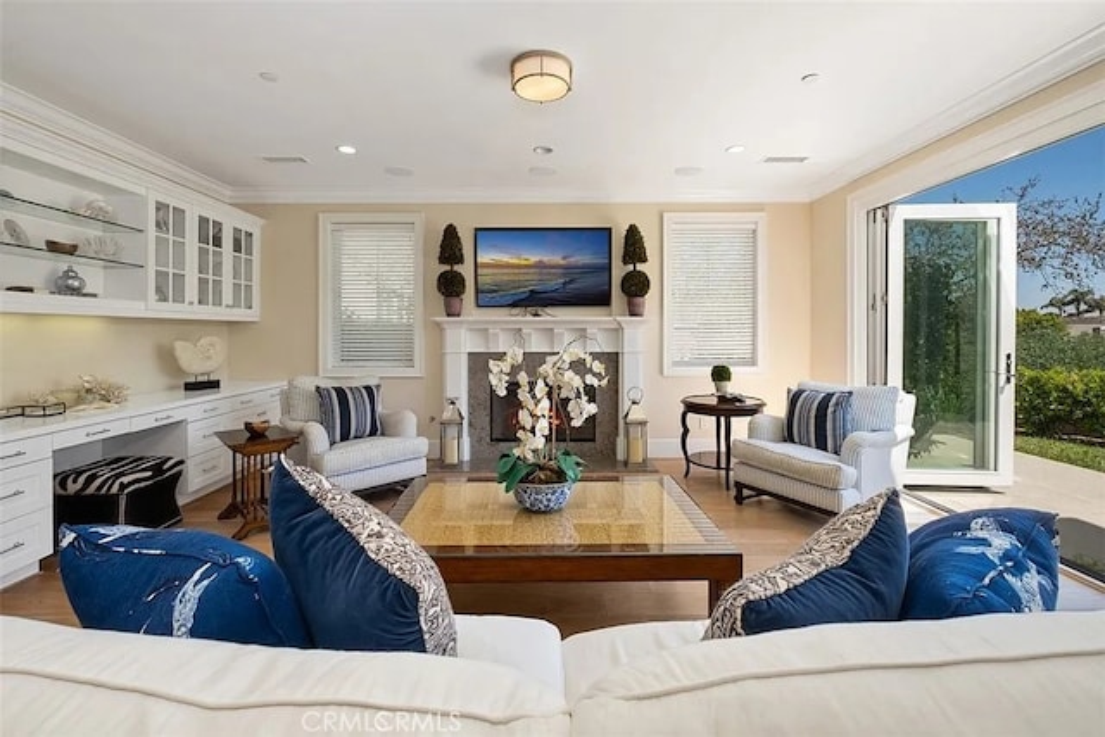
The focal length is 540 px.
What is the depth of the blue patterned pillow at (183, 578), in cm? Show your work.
Endpoints: (59, 572), (294, 596)
Actual size: about 36.9 cm
Apparent size = sqrt((294 - 59)^2 + (596 - 572)^2) = 236 px
Depth = focal length * actual size / apparent size = 540 * 36.9 / 236 = 84.4 cm
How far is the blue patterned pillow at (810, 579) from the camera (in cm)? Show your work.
Endpoints: (711, 613), (905, 592)
Actual size: about 30.4 cm
Apparent size = sqrt((905 - 711)^2 + (613 - 592)^2) = 195 px
Depth = focal length * actual size / apparent size = 540 * 30.4 / 195 = 84.2 cm
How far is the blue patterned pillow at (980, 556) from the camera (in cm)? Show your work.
Endpoints: (908, 567), (1060, 556)
Actual size: about 25.5 cm
Apparent size = sqrt((1060 - 908)^2 + (567 - 556)^2) = 152 px
Depth = focal length * actual size / apparent size = 540 * 25.5 / 152 = 90.6 cm
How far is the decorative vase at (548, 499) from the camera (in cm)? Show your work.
Endpoints: (513, 496), (571, 494)
Actual size: about 25.6 cm
Apparent size = sqrt((571 - 513)^2 + (496 - 494)^2) = 58 px
Depth = focal length * actual size / apparent size = 540 * 25.6 / 58 = 238.3 cm
